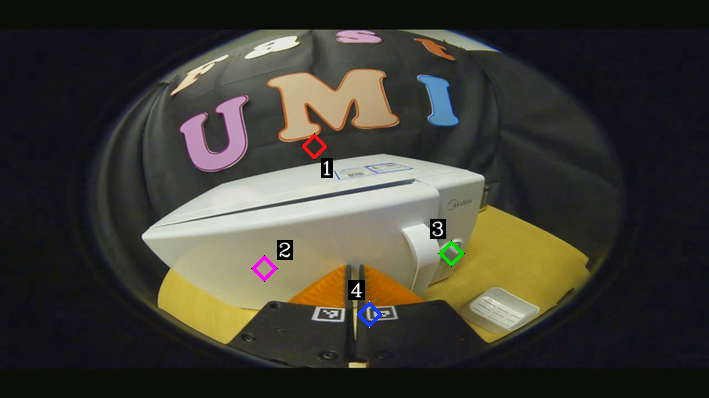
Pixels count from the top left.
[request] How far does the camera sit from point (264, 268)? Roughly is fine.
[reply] 13 cm
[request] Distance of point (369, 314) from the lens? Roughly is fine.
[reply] 7 cm
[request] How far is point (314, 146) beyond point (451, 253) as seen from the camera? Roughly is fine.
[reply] 30 cm
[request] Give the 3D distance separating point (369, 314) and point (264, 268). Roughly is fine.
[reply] 10 cm
